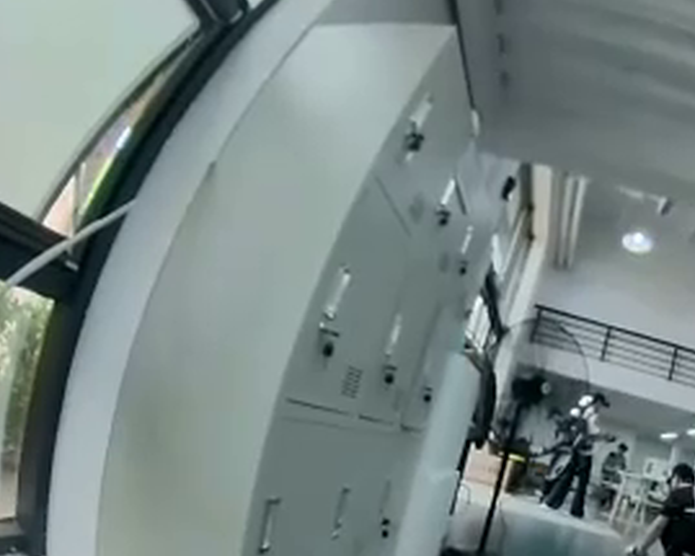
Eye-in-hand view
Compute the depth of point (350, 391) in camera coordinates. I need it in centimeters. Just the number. 89
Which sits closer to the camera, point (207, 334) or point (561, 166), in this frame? point (207, 334)
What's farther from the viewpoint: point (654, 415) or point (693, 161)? point (654, 415)
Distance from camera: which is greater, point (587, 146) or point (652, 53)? point (587, 146)
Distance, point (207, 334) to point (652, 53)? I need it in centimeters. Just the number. 216
